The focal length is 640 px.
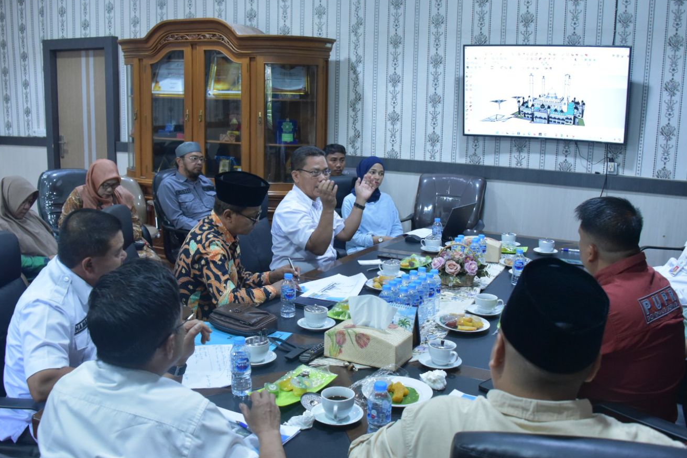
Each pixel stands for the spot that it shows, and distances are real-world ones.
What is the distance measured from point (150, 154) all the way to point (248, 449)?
4.78m

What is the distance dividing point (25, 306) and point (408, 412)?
4.01ft

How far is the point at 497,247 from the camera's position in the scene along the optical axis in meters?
3.20

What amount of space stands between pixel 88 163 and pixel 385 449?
20.9ft

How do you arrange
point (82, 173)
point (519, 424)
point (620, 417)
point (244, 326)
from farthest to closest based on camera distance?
point (82, 173) → point (244, 326) → point (620, 417) → point (519, 424)

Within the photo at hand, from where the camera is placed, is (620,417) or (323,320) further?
(323,320)

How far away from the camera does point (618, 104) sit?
4.43 m

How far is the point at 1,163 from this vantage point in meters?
7.41

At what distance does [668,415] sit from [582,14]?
3.46 m

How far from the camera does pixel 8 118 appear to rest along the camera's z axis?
7311 millimetres

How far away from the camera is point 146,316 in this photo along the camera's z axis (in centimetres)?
128

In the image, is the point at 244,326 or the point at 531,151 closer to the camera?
the point at 244,326

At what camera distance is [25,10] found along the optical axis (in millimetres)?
6971

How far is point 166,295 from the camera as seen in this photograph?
1325 mm

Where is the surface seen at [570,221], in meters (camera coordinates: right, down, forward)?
(1.72, -0.06, 4.79)

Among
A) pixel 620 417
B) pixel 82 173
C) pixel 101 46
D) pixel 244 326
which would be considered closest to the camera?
pixel 620 417

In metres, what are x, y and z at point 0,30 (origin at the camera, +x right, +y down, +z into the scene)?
(-3.83, -2.22, 7.18)

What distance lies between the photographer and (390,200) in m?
4.57

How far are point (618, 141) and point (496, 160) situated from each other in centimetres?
91

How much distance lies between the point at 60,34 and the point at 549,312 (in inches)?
274

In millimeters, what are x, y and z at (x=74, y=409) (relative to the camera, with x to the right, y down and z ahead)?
(-504, 338, 1208)

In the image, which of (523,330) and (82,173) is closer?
(523,330)

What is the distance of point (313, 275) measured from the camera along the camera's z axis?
9.59ft
